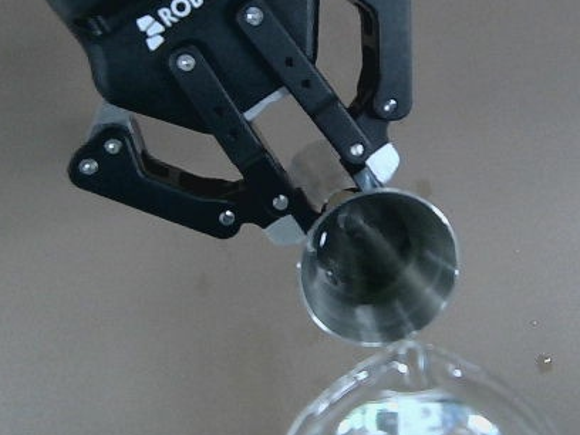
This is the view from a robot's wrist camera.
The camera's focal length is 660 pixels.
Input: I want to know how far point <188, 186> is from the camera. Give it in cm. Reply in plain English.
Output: The camera is separated from point <188, 186> by 22.4 cm.
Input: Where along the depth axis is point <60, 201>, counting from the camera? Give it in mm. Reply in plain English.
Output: Seen from the camera, point <60, 201> lies at a depth of 436 mm.
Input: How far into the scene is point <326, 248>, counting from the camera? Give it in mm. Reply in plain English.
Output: Measured from the camera, point <326, 248> is 216 mm away.
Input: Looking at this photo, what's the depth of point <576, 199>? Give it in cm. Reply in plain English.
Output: From the lens, point <576, 199> is about 44.0 cm away.
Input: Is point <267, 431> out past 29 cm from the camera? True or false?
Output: True.
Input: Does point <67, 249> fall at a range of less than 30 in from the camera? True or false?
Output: True.
